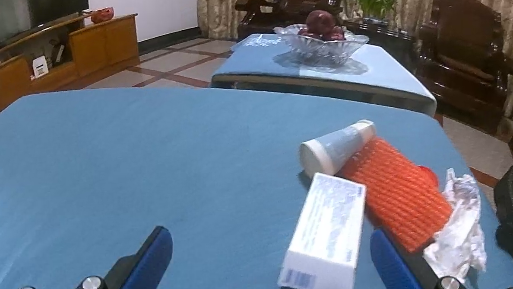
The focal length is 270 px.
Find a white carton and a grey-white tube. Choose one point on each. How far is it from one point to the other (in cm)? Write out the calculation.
White carton: pixel (324, 237), depth ≈ 20.7 cm
Grey-white tube: pixel (337, 146), depth ≈ 27.7 cm
Gap in the image plane ≈ 8.2 cm
Depth gap = 27.7 − 20.7 = 7.0 cm
Straight-line distance = √(gap in the image plane² + depth gap²) = √(8.2² + 7.0²) = 10.8 cm
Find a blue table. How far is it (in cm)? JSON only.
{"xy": [98, 179], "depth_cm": 29.9}
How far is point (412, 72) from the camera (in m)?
1.771
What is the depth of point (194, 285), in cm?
19.9
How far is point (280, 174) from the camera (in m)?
0.319
